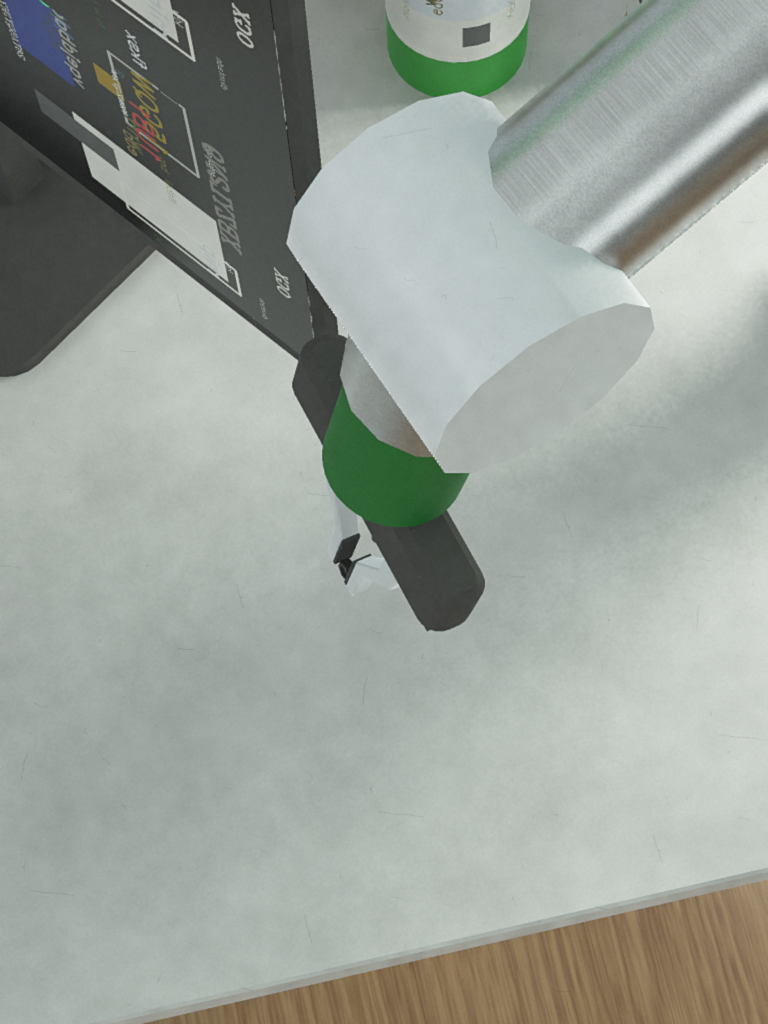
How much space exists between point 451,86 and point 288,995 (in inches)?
37.19

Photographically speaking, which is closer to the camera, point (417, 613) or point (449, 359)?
point (449, 359)

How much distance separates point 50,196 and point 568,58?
333mm

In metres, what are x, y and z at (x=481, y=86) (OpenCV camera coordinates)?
(0.060, -0.262, 1.164)

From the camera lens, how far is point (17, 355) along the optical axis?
110.4 centimetres

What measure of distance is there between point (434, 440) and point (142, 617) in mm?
438

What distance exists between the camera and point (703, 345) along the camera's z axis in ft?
3.631

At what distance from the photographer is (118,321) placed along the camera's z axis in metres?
1.122

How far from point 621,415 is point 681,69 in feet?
1.550

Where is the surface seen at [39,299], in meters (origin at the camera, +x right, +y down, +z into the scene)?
(-0.204, -0.126, 1.118)

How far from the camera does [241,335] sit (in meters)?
1.117

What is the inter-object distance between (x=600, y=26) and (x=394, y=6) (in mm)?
148

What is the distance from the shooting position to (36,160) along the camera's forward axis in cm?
112.9

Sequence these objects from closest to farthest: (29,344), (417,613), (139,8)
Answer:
(139,8)
(417,613)
(29,344)

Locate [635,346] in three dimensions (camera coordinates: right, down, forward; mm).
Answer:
(90, -59, 677)

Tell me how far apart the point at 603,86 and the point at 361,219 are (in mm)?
93

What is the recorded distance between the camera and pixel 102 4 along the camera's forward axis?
0.781m

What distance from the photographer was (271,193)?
2.652 ft

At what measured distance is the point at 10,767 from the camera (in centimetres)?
102.3

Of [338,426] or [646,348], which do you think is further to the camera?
[646,348]

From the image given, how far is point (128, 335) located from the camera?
111.8 centimetres

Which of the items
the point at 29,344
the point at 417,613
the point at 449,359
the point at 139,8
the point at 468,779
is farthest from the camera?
the point at 29,344

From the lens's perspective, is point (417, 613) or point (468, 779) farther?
point (468, 779)
